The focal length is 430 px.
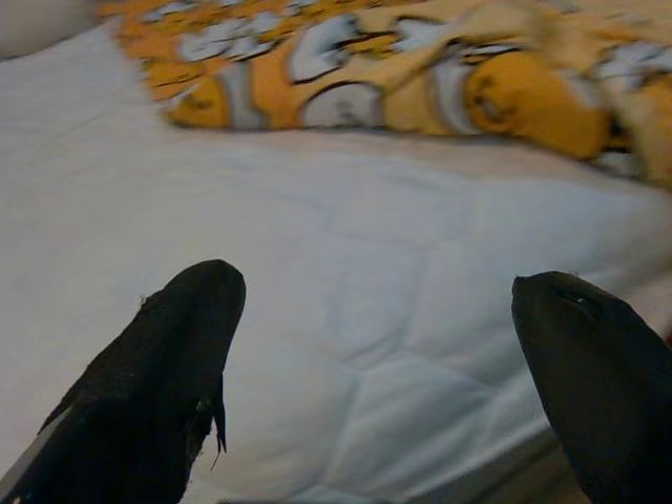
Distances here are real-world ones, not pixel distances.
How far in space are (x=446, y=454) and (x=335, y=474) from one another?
0.304 feet

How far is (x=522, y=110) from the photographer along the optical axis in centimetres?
37.9

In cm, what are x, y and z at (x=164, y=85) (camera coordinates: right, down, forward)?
(-27.3, -25.8, 66.4)

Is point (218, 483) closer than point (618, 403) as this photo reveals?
No

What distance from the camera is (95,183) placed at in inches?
20.37

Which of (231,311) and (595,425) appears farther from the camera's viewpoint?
(231,311)

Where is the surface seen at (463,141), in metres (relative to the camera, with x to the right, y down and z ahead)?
(0.127, -0.113, 0.441)

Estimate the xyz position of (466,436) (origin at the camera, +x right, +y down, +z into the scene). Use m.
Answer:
(0.100, 0.146, 0.338)

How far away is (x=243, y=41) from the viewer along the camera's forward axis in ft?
2.372

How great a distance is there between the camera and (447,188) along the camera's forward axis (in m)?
0.400

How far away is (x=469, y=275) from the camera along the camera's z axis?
13.56 inches

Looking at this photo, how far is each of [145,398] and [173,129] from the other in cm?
57.8

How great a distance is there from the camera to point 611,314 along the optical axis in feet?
0.245

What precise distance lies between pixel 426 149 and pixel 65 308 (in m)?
0.374

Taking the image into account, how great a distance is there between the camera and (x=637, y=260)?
367mm

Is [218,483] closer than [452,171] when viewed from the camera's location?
Yes

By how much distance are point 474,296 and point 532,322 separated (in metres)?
0.255

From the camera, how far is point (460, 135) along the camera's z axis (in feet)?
1.442

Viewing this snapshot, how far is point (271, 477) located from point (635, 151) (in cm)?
39.0

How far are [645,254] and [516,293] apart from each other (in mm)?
346

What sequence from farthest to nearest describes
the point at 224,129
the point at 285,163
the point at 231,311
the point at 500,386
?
1. the point at 224,129
2. the point at 285,163
3. the point at 500,386
4. the point at 231,311

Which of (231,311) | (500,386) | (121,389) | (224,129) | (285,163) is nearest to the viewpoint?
(121,389)

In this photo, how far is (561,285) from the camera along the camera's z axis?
0.282 feet
